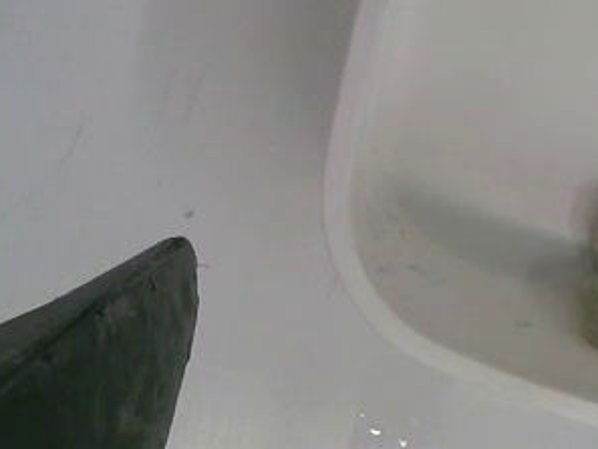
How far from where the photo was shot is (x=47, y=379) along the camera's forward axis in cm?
10.0

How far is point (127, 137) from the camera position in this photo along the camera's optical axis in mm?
326

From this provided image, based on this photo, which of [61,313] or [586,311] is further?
[586,311]

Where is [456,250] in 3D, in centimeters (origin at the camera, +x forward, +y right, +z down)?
(32.8, 6.6, 1.1)

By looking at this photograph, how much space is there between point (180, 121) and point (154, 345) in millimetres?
202

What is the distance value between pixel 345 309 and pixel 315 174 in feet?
0.190

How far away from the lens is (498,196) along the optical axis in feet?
1.069

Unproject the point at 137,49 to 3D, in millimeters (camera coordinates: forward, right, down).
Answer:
(322, -63, -70)

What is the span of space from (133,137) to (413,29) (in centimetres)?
12.1

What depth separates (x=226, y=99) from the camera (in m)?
0.323

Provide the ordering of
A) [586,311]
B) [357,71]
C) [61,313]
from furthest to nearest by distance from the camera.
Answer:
[586,311]
[357,71]
[61,313]

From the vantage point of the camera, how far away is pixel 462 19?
316 millimetres

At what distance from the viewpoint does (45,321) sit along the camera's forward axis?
0.111 metres

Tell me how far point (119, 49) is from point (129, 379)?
22.2 cm

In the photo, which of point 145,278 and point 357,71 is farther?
point 357,71

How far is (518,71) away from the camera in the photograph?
0.318 meters

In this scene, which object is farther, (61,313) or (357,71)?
(357,71)

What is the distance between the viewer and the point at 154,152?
1.072 ft

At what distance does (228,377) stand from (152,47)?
0.138m

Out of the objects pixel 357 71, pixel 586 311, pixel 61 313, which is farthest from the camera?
pixel 586 311

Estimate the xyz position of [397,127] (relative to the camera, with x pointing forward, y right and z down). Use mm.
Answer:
(322, 41, -40)

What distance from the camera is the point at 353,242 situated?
0.823 feet

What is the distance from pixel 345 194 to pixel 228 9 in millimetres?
113
